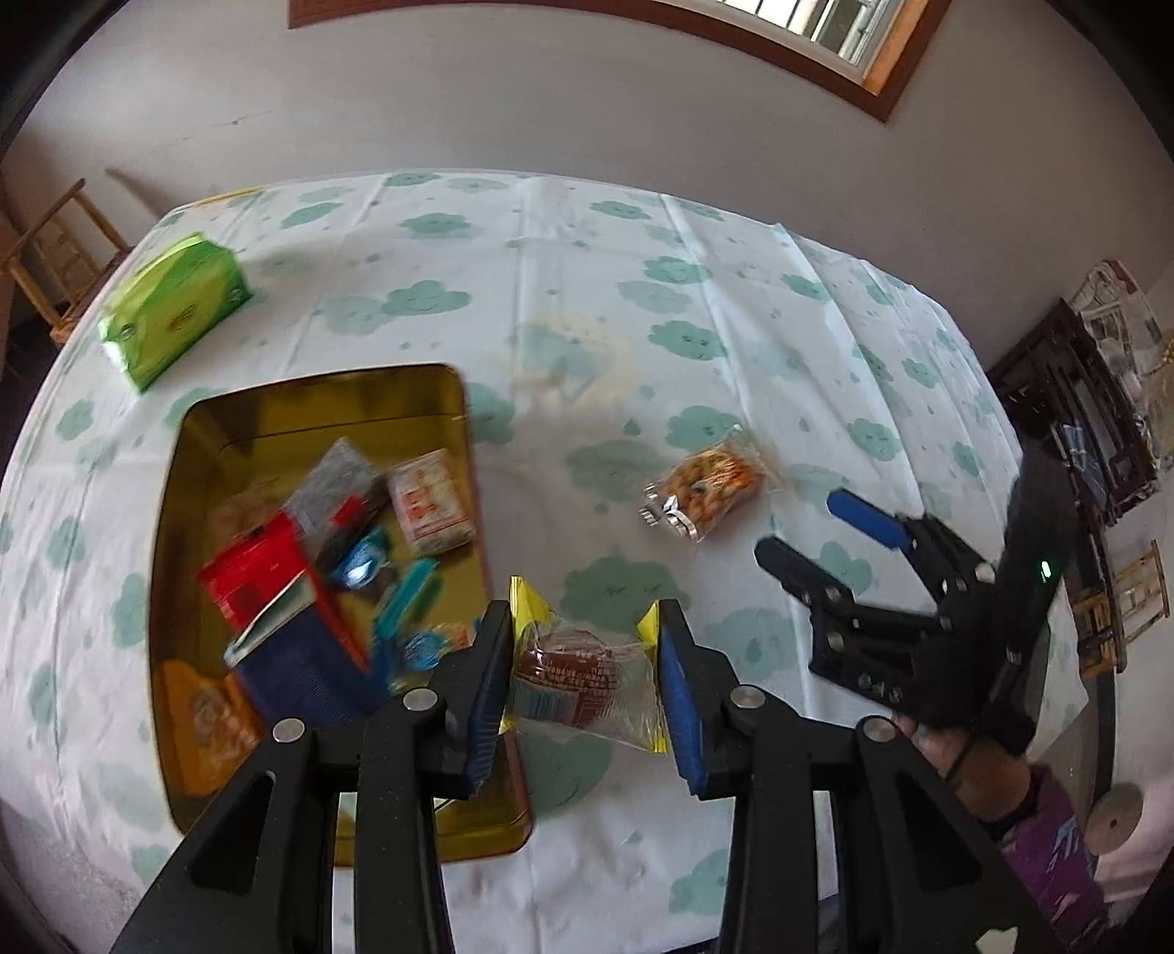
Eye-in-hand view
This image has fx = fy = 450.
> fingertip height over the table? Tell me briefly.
I'd estimate 99 mm.
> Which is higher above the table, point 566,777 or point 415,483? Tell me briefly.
It's point 415,483.
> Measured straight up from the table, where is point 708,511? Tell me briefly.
It's 17 mm up.
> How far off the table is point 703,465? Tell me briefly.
Its height is 18 mm.
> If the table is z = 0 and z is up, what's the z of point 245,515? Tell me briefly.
It's 21 mm up.
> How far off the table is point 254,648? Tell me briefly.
Its height is 43 mm.
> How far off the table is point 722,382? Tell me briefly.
It's 0 mm up.
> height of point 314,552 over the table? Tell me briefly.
Its height is 27 mm.
